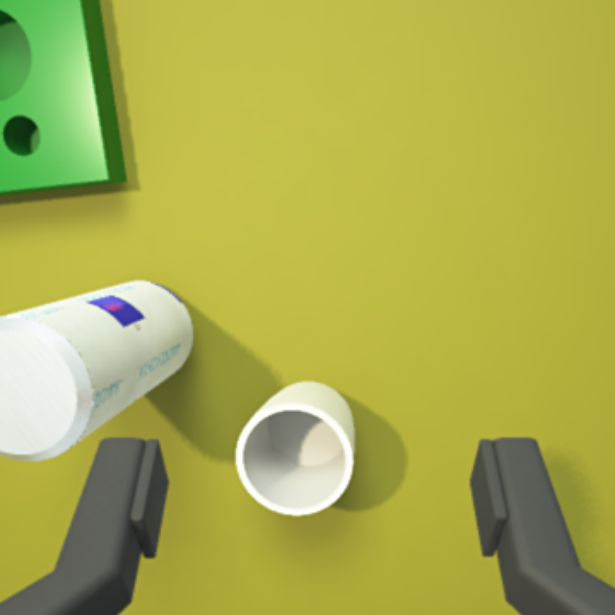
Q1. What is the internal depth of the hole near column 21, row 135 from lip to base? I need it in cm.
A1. 2 cm

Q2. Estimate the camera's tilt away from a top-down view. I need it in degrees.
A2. 11 deg

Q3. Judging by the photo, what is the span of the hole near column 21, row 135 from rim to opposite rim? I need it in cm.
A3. 2 cm

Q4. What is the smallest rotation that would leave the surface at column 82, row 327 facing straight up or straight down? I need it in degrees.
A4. 90 deg

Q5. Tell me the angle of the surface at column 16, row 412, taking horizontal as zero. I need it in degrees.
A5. 0 deg

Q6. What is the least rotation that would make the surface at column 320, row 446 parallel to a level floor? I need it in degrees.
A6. 0 deg

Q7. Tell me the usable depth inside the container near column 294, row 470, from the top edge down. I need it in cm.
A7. 5 cm

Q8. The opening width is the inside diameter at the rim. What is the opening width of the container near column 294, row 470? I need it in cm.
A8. 5 cm

